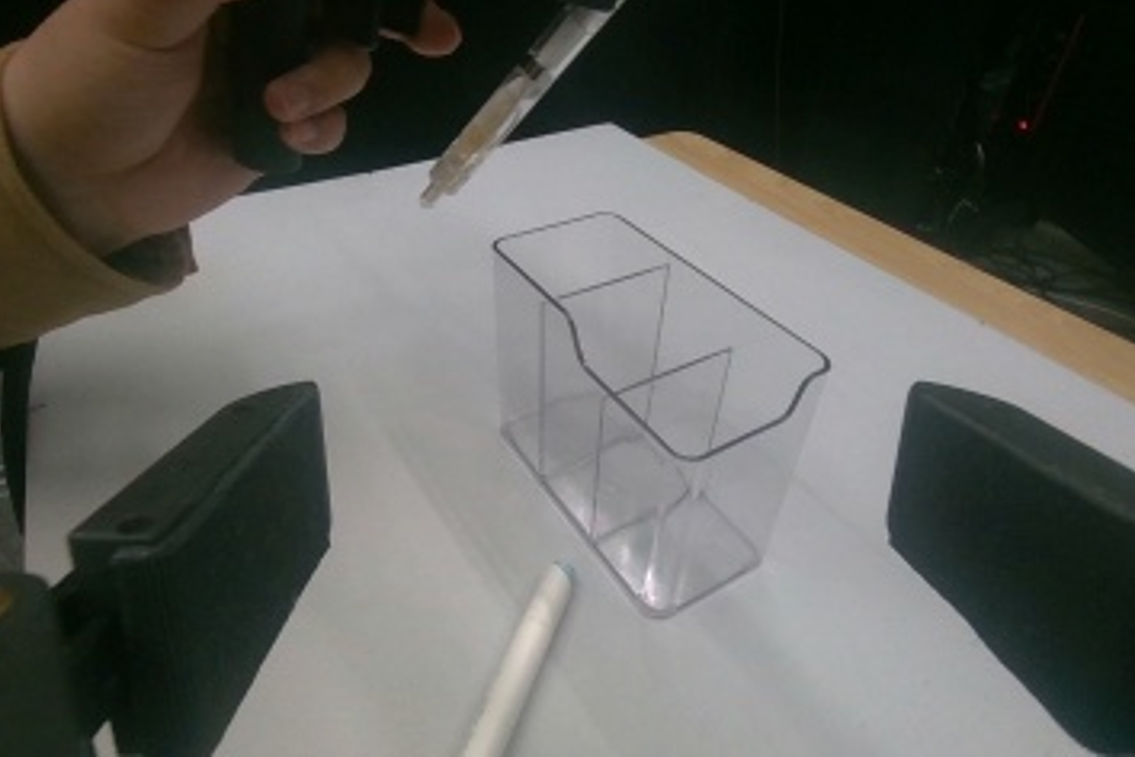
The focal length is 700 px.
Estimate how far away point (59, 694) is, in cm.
4.7
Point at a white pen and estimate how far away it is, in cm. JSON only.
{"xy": [508, 691], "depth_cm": 22.9}
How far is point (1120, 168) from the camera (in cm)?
158.5
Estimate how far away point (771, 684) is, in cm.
24.3
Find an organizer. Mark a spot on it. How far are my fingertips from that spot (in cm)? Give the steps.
Where the fingertips would meet: at (590, 412), depth ≈ 11.2 cm
Organizer: at (662, 386), depth ≈ 25.2 cm
Forward = object depth - fingertip depth = 25.2 - 11.2 = 14.0 cm
Right of the fingertips ≈ 3.7 cm
Down from the fingertips ≈ -0.1 cm
Distance = √(forward² + right² + down²) = √(14.0² + 3.7² + (-0.1)²) = 14.5 cm
